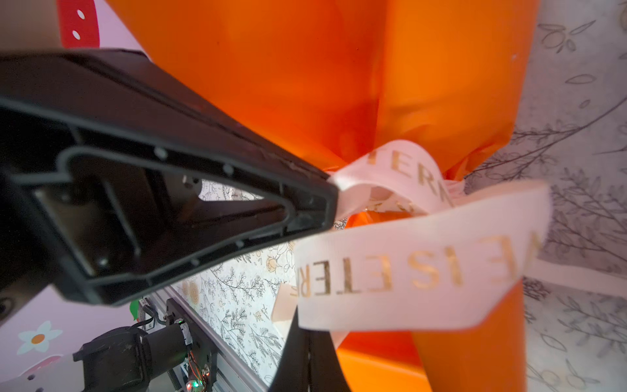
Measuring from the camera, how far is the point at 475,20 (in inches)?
3.24

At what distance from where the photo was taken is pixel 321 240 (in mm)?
73

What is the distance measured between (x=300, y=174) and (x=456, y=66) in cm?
7.7

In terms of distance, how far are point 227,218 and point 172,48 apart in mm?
59

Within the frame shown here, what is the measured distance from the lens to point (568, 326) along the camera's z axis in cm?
11.0

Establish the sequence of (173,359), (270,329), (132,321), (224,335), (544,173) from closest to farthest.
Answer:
(544,173) → (270,329) → (224,335) → (173,359) → (132,321)

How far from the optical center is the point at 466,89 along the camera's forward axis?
0.09m

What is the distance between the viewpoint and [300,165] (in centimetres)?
6.6

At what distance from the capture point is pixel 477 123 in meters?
0.09

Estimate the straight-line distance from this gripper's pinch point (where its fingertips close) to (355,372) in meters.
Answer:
0.06

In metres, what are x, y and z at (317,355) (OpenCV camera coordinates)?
(0.002, 0.046, 0.066)

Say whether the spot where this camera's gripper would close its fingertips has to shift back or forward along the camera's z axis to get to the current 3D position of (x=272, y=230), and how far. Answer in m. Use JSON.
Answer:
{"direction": "back", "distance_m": 0.025}

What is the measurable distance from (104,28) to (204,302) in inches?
24.51

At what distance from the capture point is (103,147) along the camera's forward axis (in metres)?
0.05

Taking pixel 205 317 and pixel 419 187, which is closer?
pixel 419 187

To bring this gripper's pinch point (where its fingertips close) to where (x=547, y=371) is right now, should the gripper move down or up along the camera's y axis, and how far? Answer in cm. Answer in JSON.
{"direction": "down", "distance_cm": 3.7}

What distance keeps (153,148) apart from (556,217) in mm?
175

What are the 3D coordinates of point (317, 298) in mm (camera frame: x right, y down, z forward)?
(2, 33, 72)

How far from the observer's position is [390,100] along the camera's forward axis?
95 millimetres

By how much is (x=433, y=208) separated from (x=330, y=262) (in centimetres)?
3.5

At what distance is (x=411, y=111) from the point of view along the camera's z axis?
0.09 meters

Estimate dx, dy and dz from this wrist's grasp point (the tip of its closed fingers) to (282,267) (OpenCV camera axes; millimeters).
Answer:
(-29, 29, 149)

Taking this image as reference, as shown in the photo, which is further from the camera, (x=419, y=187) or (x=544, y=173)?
(x=544, y=173)

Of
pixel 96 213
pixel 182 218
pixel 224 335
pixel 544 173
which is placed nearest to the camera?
pixel 96 213

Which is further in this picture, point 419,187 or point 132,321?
point 132,321

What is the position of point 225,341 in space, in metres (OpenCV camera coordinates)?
(-0.126, 0.209, 0.327)

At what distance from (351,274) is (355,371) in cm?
8.8
